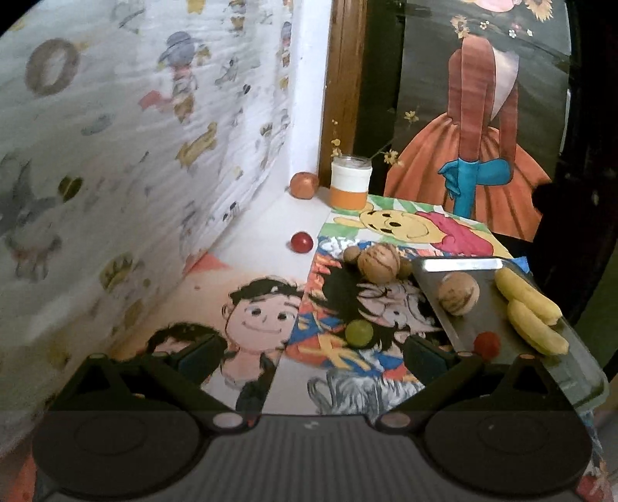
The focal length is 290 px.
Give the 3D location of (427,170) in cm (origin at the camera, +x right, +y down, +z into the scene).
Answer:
(35.6, -29.6, 79.5)

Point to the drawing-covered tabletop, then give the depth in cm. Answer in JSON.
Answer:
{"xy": [263, 267], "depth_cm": 37.2}

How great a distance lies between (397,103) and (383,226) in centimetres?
45.4

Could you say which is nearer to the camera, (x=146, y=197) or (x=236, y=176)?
(x=146, y=197)

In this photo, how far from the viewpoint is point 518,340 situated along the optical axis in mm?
270

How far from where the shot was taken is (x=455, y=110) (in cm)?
68.0

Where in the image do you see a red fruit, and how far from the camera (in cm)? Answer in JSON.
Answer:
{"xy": [488, 343], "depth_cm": 24.3}

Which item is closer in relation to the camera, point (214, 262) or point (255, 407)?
point (255, 407)

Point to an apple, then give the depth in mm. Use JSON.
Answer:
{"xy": [304, 185], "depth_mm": 597}

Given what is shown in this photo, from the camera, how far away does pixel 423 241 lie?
19.16 inches

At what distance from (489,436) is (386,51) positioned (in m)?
0.904

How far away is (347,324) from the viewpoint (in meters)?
0.289

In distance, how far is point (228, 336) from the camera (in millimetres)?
259

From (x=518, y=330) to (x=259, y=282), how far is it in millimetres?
322

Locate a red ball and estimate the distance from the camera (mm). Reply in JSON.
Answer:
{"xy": [301, 242], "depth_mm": 403}

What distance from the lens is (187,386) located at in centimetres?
7.3

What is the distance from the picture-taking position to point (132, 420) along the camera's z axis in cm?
4.9

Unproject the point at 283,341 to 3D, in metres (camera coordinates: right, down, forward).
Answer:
(-0.026, 0.069, 0.261)

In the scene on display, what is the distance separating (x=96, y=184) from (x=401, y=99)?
2.679 ft

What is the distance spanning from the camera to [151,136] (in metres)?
0.177

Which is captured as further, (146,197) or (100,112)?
(146,197)
